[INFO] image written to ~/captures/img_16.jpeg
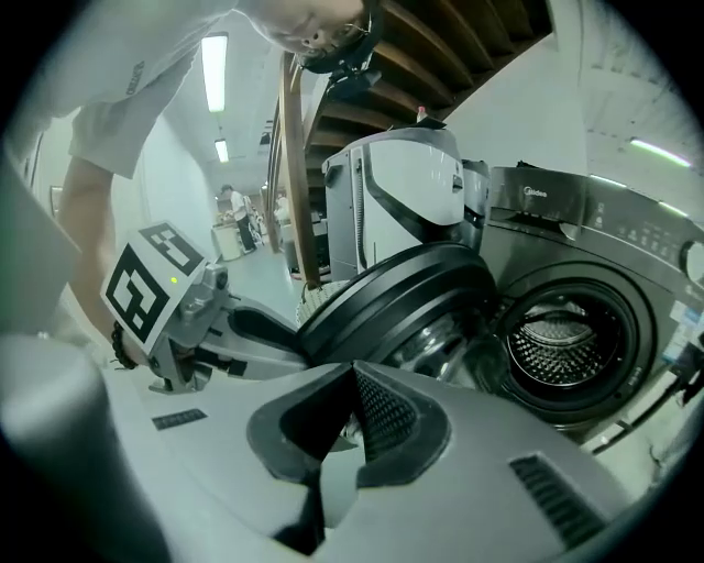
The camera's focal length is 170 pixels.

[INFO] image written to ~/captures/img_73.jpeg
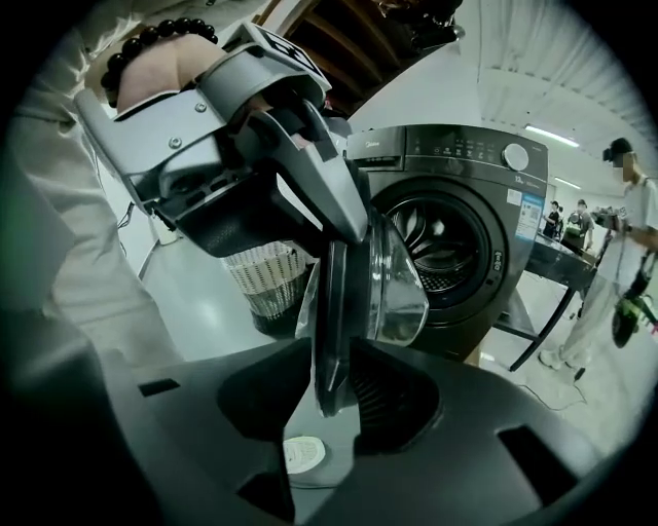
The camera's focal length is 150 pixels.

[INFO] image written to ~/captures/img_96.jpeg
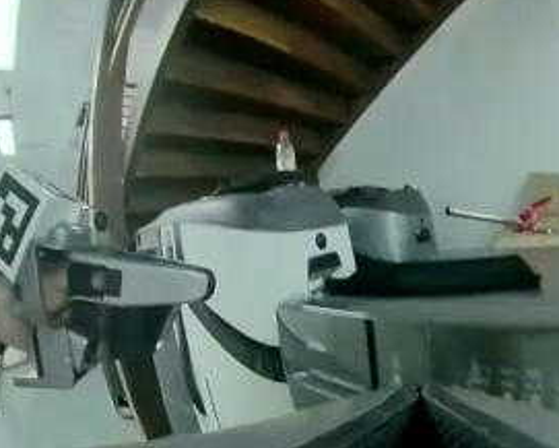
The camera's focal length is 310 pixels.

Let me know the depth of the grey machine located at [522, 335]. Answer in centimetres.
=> 22.3 cm
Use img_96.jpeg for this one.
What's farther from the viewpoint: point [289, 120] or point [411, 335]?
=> point [289, 120]
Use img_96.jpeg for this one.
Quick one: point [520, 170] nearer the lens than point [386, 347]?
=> no
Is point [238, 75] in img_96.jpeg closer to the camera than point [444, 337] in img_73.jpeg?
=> no
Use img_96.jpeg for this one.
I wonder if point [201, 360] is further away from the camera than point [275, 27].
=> no
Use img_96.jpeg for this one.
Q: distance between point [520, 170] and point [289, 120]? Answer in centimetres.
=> 141.7 cm
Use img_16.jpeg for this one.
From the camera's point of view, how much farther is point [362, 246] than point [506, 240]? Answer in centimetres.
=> 46.5 cm
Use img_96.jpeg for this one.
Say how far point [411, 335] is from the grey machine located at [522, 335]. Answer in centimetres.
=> 12.7 cm
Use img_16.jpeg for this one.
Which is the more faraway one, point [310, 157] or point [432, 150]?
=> point [310, 157]
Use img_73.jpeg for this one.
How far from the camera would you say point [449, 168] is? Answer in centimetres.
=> 29.5 cm
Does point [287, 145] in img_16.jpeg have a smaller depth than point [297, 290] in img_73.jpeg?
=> no
